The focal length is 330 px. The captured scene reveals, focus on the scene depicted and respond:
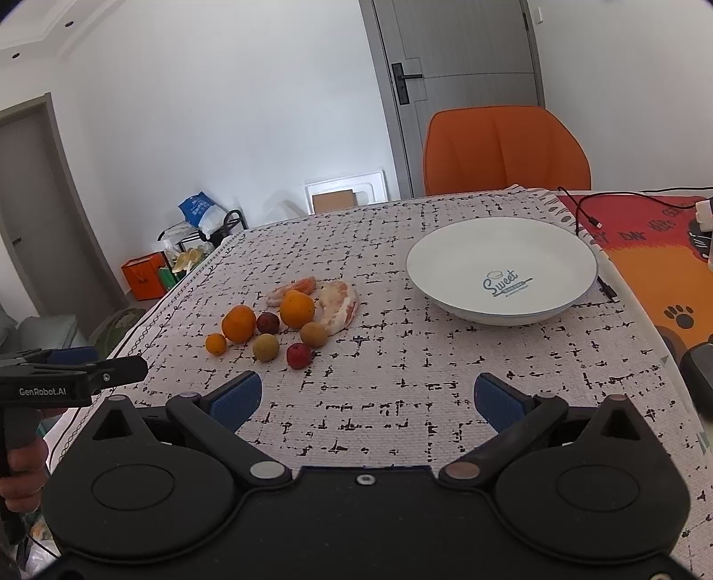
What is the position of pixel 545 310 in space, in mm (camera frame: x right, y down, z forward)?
(144, 13, 240)

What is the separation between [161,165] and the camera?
1.838 metres

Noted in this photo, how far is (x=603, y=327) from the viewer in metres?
0.253

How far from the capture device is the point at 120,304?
7.514 feet

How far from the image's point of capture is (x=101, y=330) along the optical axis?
2076 mm

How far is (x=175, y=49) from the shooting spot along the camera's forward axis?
4.548 feet

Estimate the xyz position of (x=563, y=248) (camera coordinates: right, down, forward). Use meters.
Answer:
(0.226, -0.053, 0.332)

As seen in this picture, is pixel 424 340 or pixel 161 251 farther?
pixel 161 251

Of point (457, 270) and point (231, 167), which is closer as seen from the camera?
point (457, 270)

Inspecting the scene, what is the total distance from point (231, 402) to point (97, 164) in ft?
9.462

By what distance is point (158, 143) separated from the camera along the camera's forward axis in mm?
1751

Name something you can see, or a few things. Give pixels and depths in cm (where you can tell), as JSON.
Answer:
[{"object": "white bowl", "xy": [451, 250], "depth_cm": 39.0}, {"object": "black cable", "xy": [593, 221]}]

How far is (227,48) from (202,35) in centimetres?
22.0

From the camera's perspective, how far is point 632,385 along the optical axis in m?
0.194

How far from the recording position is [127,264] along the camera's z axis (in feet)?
7.131

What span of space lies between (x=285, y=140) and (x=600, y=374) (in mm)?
1898

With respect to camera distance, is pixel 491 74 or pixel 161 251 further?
pixel 161 251

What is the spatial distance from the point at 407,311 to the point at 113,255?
116.82 inches
